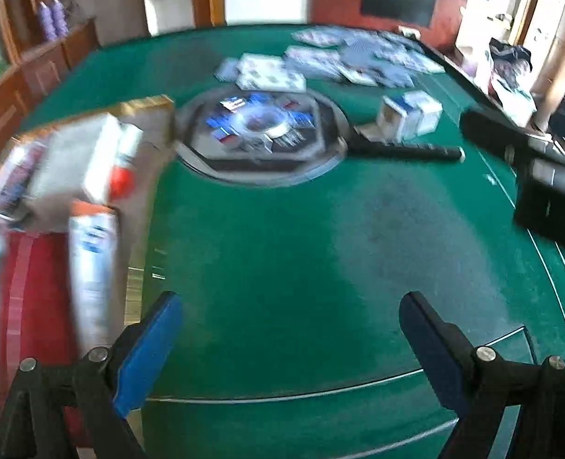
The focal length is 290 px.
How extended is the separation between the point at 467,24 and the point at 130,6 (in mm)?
2157

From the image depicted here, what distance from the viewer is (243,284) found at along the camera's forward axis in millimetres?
186

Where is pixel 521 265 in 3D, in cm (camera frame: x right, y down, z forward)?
(22.0, 3.7, 19.4)

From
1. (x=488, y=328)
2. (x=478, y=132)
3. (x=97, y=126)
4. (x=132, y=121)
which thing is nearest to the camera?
(x=478, y=132)

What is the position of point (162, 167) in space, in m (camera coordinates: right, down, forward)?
(-0.113, -0.057, 0.245)

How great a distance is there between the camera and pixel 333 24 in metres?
0.53

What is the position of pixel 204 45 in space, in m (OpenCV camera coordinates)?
(-0.150, -0.343, 0.439)

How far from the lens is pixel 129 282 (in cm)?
18.0

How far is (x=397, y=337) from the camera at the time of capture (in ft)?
0.54

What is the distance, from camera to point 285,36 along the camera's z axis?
466mm

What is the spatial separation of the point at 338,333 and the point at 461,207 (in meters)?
0.17

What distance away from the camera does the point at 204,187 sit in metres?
0.23

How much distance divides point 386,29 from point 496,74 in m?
0.79

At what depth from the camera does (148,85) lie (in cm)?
34.6

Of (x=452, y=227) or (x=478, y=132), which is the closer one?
(x=478, y=132)

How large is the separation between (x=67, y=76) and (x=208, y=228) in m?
0.55

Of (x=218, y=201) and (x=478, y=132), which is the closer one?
(x=478, y=132)

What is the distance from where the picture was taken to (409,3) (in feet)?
3.86

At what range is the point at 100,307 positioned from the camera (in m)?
0.14

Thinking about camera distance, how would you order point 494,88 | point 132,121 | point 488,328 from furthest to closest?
point 494,88 → point 132,121 → point 488,328

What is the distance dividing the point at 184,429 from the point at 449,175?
12.30 inches

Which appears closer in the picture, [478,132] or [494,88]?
[478,132]
